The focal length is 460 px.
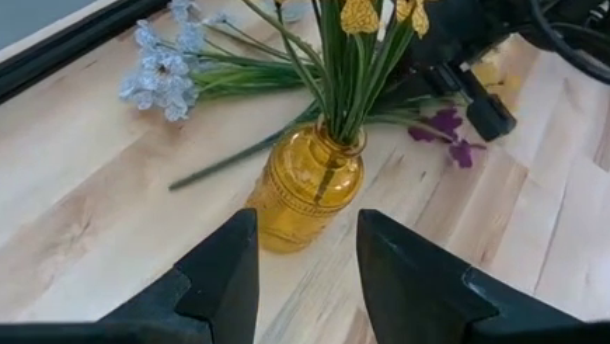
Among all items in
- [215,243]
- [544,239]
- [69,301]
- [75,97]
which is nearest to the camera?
[215,243]

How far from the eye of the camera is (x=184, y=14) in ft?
1.426

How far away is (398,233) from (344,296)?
0.275m

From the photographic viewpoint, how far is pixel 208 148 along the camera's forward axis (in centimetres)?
37.4

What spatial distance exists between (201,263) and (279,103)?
35.5 centimetres

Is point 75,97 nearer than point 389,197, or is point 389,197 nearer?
point 75,97

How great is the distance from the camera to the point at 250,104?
411mm

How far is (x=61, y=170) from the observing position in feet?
1.048

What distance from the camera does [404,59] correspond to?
39.7 cm

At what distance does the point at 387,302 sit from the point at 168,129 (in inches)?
12.38

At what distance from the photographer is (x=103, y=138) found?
1.128 ft

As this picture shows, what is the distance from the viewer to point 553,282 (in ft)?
1.424

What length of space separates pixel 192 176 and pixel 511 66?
0.439 meters

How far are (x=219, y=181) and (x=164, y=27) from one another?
171mm

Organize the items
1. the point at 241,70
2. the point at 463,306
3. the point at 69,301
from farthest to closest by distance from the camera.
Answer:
the point at 241,70, the point at 69,301, the point at 463,306

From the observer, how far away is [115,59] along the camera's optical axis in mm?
383

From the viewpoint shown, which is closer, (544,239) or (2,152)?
(2,152)

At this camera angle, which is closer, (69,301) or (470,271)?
(470,271)

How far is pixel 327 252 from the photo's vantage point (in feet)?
1.206

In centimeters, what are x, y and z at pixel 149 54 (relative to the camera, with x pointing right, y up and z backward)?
(-12.1, 9.1, -34.0)

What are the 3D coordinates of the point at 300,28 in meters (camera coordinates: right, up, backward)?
(-0.005, 0.155, -0.489)

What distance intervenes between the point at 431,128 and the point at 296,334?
258 millimetres

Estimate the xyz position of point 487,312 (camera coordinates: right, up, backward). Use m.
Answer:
(0.024, -0.019, -0.063)
